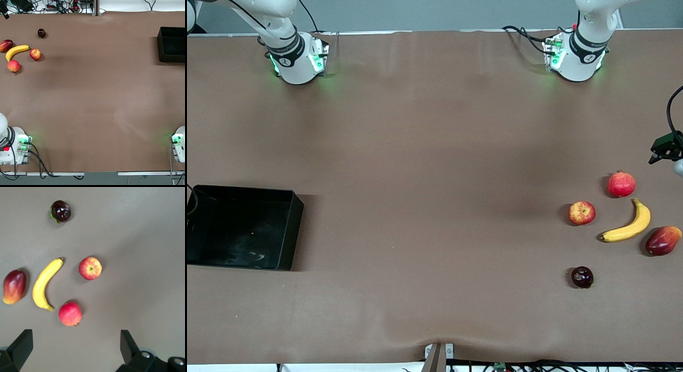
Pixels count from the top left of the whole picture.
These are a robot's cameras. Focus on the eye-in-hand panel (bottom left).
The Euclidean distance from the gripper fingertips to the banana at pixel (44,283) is 357mm.
